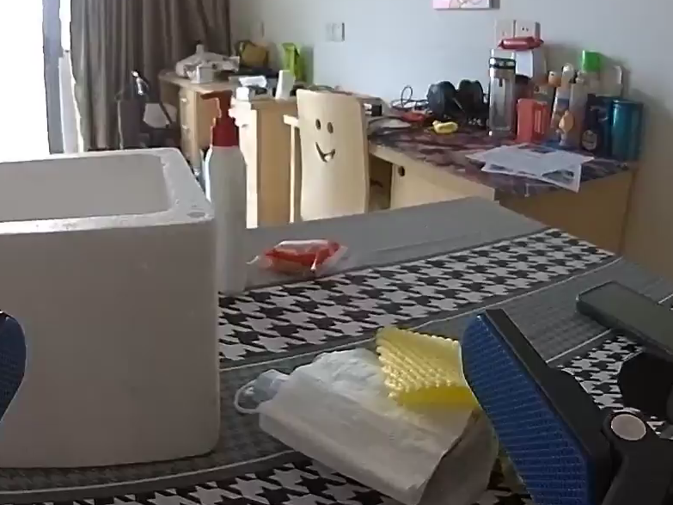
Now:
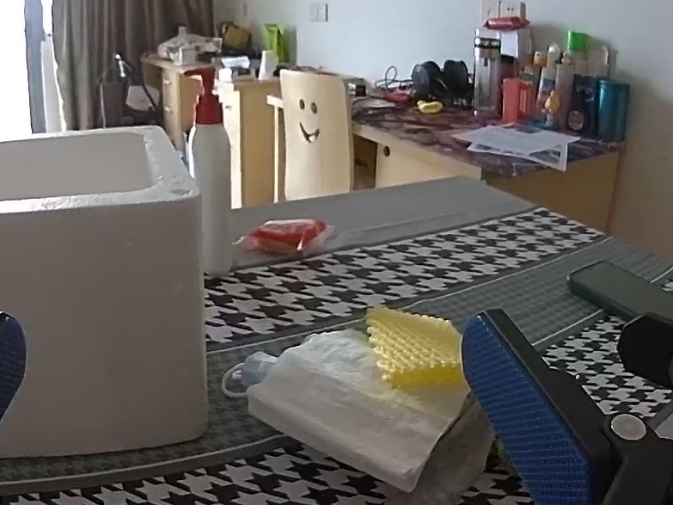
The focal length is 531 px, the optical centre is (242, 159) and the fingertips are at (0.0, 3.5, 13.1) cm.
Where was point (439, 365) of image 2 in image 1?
[445, 384]
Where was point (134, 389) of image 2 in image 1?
[148, 403]
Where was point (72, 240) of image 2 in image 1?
[89, 260]
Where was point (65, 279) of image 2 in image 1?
[84, 296]
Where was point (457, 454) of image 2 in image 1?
[460, 472]
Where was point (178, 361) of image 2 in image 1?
[191, 378]
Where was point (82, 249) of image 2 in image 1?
[102, 267]
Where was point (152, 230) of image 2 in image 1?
[168, 252]
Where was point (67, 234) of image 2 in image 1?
[84, 254]
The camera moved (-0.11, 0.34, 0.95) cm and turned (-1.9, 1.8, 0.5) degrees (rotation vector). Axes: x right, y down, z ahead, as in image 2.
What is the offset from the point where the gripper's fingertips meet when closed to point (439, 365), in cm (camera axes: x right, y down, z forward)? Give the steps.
Same point in image 1: (445, 384)
Lens distortion: too large to triangulate
Depth ≈ 23.6 cm
Right of the camera ≈ 9.8 cm
Down from the camera ≈ 10.2 cm
From the fingertips = (right, down, depth) - fingertips = (9.8, 10.2, 23.6) - (0.0, 3.5, 13.1) = (9.8, 6.7, 10.5) cm
Between the fingers? no
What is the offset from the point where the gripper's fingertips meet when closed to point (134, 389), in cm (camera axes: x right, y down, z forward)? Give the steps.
Same point in image 1: (148, 403)
Lens distortion: too large to triangulate
Depth ≈ 26.4 cm
Right of the camera ≈ -5.8 cm
Down from the camera ≈ 12.4 cm
From the fingertips = (right, down, depth) - fingertips = (-5.8, 12.4, 26.4) - (0.0, 3.5, 13.1) = (-5.8, 8.9, 13.3) cm
Between the fingers? no
